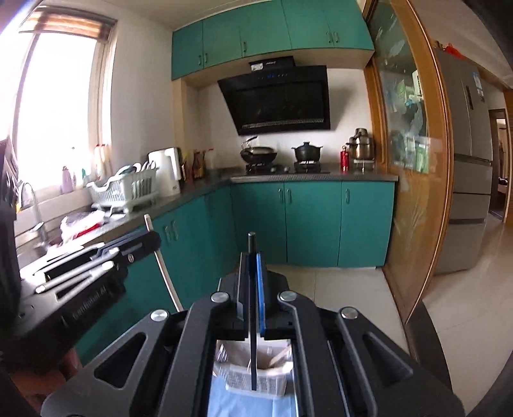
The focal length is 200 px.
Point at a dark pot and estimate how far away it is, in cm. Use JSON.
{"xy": [305, 152], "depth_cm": 148.6}
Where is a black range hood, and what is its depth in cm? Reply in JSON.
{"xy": [285, 99], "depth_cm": 147.4}
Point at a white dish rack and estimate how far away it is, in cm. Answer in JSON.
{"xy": [125, 191], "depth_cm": 71.2}
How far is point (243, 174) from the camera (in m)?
1.542
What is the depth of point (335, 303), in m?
1.124
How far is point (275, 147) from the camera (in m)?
1.826
